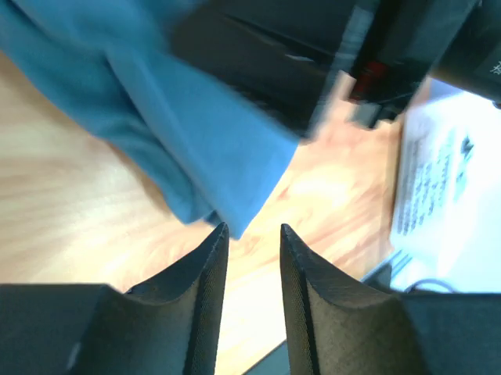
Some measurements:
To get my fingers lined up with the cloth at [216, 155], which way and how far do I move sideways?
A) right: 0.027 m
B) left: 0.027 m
B)
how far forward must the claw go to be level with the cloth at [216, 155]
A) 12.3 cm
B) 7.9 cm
B)
